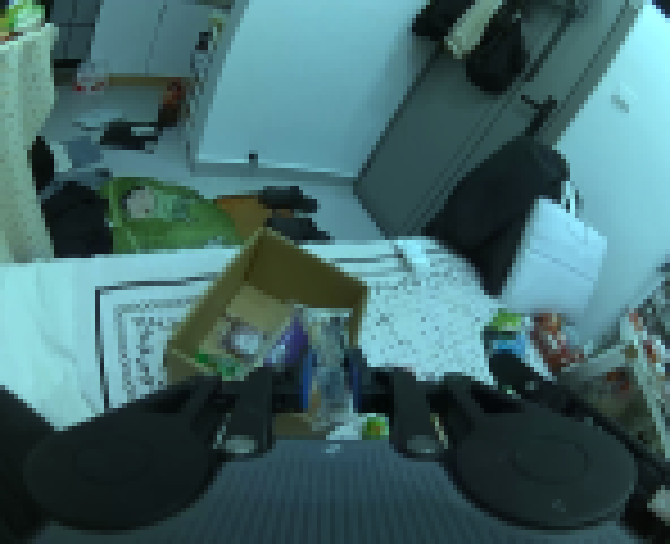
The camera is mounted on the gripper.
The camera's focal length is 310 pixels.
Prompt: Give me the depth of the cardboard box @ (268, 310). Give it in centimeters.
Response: approx. 40.2 centimeters

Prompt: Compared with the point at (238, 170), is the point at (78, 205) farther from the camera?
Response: no

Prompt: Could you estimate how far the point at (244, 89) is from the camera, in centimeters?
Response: approx. 104.9 centimeters

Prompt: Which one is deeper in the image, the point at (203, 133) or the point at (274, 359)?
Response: the point at (203, 133)

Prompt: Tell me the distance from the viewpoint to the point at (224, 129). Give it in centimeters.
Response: approx. 115.8 centimeters

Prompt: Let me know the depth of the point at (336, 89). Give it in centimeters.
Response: approx. 122.1 centimeters

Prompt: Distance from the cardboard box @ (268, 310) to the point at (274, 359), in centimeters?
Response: approx. 10.5 centimeters

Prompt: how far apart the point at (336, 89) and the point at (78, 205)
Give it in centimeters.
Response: approx. 114.2 centimeters

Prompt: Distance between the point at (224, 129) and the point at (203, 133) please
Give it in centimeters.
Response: approx. 9.0 centimeters

